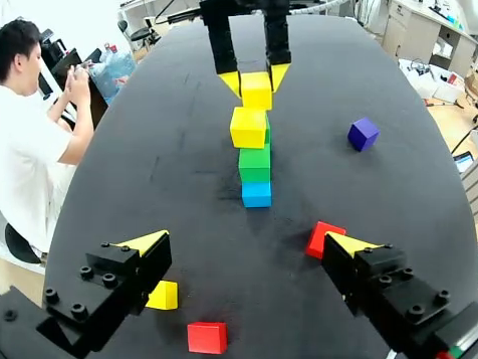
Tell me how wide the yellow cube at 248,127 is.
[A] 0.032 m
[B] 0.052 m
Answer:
A
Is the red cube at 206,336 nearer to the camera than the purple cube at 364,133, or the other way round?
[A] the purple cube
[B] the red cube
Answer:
B
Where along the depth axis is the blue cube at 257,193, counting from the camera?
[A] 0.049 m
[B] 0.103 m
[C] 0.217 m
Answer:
C
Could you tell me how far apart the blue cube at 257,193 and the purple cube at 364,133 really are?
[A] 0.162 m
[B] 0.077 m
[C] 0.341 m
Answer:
A
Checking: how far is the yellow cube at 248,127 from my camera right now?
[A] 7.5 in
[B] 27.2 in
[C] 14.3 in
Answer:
A
